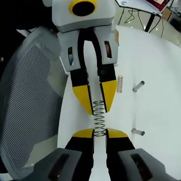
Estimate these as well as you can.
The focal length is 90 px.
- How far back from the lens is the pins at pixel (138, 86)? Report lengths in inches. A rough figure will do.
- roughly 8 in
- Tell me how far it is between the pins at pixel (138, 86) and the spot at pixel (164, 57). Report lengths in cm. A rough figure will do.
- roughly 29 cm
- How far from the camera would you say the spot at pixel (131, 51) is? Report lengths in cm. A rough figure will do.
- roughly 30 cm
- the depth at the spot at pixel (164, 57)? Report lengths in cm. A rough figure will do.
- roughly 29 cm
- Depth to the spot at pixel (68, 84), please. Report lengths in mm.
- roughly 271 mm
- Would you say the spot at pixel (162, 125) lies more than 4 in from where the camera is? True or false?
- true
